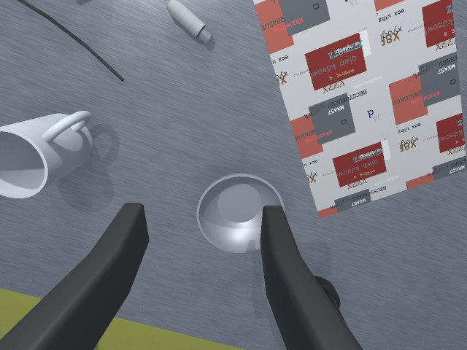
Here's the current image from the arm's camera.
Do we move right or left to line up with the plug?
For the plug, it's left.
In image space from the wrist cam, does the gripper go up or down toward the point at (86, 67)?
Looks like up.
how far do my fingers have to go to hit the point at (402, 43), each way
20.9 centimetres to the right, 4.2 centimetres up and 28.0 centimetres forward to get there.
